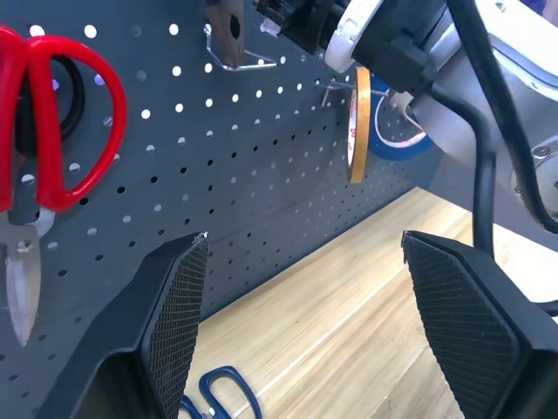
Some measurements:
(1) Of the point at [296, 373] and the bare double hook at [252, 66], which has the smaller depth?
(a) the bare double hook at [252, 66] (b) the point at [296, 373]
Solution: (a) the bare double hook at [252, 66]
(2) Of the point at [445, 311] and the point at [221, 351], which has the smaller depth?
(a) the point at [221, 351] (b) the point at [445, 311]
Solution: (b) the point at [445, 311]
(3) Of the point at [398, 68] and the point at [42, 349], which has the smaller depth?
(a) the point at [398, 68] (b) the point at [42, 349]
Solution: (a) the point at [398, 68]
